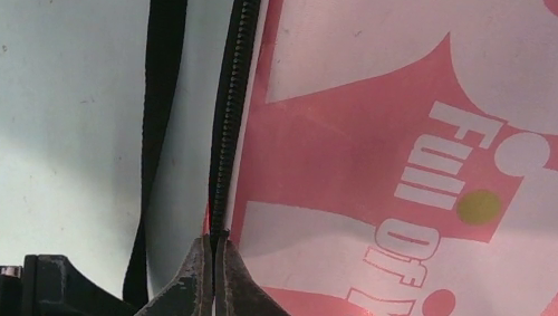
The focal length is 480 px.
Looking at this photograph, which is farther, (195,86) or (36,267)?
(195,86)

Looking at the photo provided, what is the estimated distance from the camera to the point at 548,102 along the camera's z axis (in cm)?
18.3

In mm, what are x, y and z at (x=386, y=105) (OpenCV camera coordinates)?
(42, -21, 203)

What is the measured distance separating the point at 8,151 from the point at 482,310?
309 mm

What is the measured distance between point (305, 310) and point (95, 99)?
170mm

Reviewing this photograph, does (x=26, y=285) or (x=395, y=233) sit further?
(x=395, y=233)

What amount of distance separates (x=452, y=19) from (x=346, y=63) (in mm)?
41

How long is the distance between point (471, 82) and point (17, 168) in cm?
29.2

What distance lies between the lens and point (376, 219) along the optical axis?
215 millimetres

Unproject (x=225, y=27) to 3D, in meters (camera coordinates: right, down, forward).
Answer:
(-0.026, -0.062, 0.234)

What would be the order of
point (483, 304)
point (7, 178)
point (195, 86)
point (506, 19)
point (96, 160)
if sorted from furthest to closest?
point (7, 178) → point (96, 160) → point (195, 86) → point (483, 304) → point (506, 19)

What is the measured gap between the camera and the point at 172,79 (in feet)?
0.83

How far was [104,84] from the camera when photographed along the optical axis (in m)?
0.27

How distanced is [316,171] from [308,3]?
71 millimetres

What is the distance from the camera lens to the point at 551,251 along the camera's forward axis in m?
0.19

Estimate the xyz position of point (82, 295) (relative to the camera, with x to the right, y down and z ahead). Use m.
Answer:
(-0.091, 0.063, 0.208)

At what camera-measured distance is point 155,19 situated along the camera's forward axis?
0.813 ft

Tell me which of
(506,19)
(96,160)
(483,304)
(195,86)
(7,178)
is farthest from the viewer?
(7,178)

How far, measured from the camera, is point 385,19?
0.643ft

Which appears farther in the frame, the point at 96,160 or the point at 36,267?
the point at 96,160

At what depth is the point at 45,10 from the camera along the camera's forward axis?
278 millimetres

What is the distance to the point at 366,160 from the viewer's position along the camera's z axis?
211 millimetres
